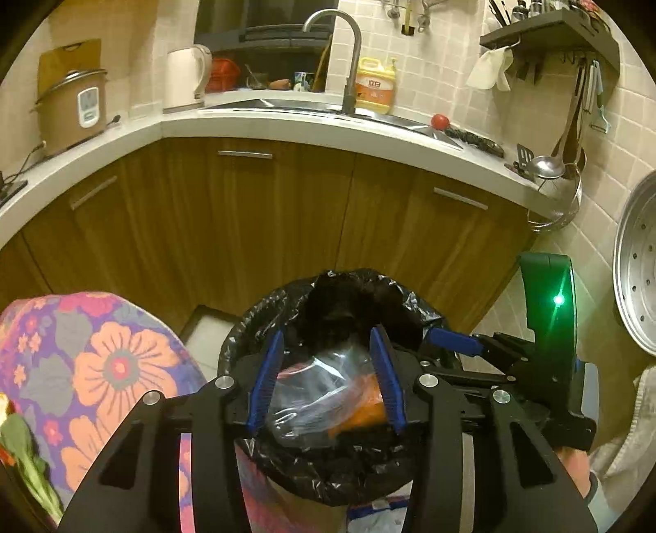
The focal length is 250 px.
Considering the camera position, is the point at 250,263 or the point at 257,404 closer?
the point at 257,404

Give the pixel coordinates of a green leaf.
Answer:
(25, 451)

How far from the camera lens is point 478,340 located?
0.190 metres

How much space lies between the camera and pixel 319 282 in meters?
0.323

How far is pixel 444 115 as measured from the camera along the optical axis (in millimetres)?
811

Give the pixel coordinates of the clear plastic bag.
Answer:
[311, 394]

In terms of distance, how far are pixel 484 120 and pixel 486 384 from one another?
938 millimetres

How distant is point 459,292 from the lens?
668mm

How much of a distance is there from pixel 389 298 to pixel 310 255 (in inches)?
15.05

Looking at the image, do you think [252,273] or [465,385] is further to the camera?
[252,273]

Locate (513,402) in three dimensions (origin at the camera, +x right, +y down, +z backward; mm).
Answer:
(62, 44, -59)

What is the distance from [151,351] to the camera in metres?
0.167

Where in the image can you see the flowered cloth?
[103,360]

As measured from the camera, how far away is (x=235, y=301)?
89.1cm

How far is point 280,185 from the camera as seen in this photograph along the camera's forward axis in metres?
0.558

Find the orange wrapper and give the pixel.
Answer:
[361,409]

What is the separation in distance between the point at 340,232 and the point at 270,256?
0.737 ft

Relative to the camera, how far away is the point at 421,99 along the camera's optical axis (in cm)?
79.4

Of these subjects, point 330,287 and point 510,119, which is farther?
point 510,119

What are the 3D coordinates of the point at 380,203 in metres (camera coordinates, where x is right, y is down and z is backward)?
(0.116, -0.153, -0.543)

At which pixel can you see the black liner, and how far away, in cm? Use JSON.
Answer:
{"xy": [263, 323], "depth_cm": 29.3}

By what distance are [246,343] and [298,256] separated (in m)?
0.440
